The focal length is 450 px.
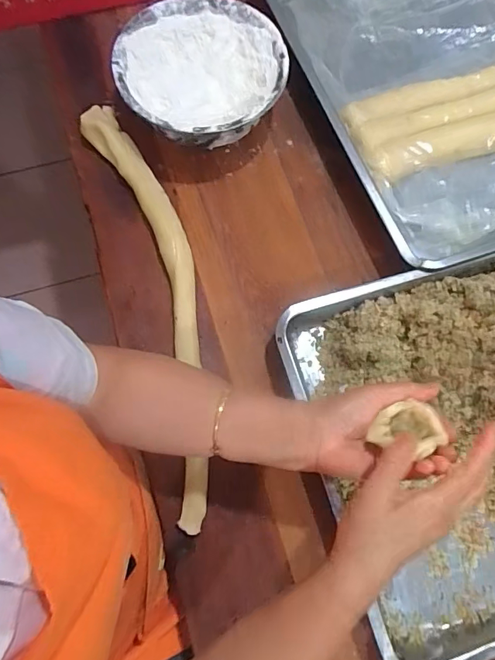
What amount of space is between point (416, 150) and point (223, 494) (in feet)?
1.675

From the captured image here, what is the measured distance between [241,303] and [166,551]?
0.302 meters

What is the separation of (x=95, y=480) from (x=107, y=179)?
0.453 metres

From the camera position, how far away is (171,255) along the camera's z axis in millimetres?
565

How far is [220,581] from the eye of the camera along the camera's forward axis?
1.627 feet

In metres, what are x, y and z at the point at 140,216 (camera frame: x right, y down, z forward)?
(-0.143, -0.151, 0.601)

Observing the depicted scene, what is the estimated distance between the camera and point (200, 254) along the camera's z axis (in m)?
0.600

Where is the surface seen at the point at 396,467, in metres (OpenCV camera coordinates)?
(0.114, 0.105, 0.344)

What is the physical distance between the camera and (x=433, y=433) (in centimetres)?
37.5

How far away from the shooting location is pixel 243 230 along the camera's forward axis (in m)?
0.610

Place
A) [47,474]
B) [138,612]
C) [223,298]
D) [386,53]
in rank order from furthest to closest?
[386,53], [223,298], [138,612], [47,474]

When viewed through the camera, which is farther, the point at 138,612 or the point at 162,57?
the point at 162,57

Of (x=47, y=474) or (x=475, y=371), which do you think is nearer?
(x=47, y=474)

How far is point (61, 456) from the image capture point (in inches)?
10.54

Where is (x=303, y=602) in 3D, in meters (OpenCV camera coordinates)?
(0.042, 0.200, 0.331)

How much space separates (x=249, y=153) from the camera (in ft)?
2.125

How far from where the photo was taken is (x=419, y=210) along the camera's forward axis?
1.888ft

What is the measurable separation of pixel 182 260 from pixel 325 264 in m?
0.188

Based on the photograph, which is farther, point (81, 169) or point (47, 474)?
point (81, 169)

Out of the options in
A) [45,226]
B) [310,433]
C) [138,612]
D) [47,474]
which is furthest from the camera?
[45,226]

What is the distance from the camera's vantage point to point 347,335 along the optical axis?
54.3 cm

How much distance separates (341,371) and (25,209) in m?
1.164

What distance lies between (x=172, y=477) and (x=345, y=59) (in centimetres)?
65.9
